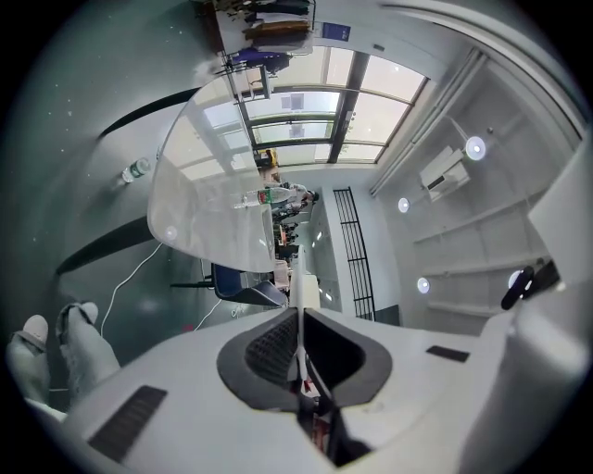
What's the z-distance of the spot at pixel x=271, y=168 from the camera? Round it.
Relative to the camera, the spot at pixel x=271, y=168 sits at a depth of 4.1 metres.
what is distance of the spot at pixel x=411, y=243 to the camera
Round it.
From the viewpoint of this photo, the spot at pixel x=411, y=243 is 5.2 metres away.
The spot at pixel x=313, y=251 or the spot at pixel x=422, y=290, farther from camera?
Between the spot at pixel x=313, y=251 and the spot at pixel x=422, y=290, the greater distance from the camera belongs to the spot at pixel x=313, y=251.
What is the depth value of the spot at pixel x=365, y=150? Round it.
The image puts the spot at pixel x=365, y=150 at a depth of 4.3 metres.
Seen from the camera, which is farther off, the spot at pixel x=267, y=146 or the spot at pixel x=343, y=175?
Looking at the spot at pixel x=267, y=146 and the spot at pixel x=343, y=175, the one further back is the spot at pixel x=343, y=175.
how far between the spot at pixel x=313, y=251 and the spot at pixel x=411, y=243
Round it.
The estimated distance from the spot at pixel x=411, y=243 to the spot at pixel x=313, y=251 is 4.9 metres.
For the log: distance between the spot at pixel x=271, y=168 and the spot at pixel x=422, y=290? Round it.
Measured in 3D, the distance from the spot at pixel x=271, y=168 to the spot at pixel x=422, y=290 is 6.5 metres.
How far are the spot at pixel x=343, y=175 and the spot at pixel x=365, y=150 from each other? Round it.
Going straight from the spot at pixel x=343, y=175 to the spot at pixel x=365, y=150 covers 1.2 metres.
